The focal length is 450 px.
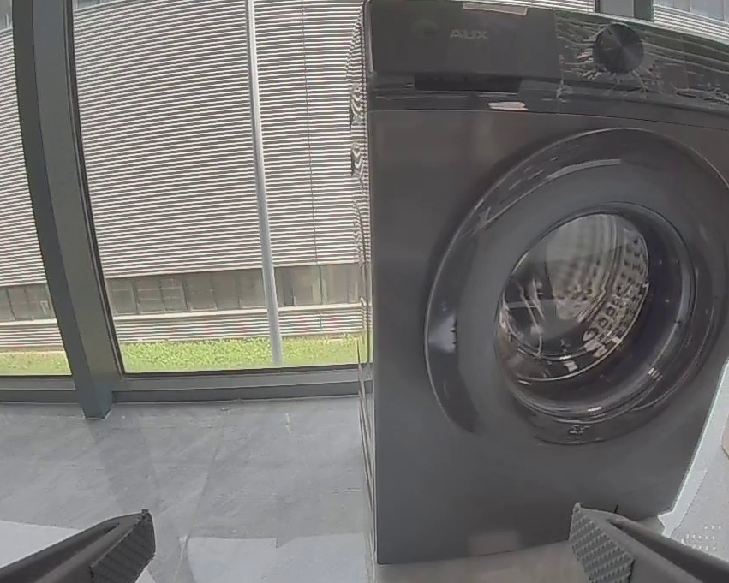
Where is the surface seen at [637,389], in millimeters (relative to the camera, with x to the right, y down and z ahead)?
(411, 147, 599)

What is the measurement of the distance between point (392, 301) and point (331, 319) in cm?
74.2

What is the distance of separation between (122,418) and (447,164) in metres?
1.13

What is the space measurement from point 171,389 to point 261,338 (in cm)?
30.5

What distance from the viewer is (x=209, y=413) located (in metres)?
1.17

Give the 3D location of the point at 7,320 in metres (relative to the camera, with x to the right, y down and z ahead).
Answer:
(-1.137, 0.092, 1.174)

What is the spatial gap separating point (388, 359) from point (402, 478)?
196mm

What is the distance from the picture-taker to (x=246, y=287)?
1207 millimetres

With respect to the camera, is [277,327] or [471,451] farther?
[277,327]

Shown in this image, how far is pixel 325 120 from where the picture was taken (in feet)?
3.53

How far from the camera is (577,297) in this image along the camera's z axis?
1.956 ft

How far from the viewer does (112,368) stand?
1.19 m

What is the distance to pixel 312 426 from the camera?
1.11 metres

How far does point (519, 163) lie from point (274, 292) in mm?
858

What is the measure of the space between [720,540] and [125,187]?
1.59 meters

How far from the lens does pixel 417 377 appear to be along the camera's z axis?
554 millimetres

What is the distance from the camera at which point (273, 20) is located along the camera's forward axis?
0.98 m

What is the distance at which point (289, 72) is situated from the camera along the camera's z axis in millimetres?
1029

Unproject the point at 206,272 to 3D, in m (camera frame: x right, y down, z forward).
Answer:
(-0.437, -0.052, 1.184)

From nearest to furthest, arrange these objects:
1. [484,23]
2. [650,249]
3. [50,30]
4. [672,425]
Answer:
1. [484,23]
2. [650,249]
3. [672,425]
4. [50,30]

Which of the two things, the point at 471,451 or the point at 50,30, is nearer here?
the point at 471,451

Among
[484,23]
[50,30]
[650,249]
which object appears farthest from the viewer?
[50,30]
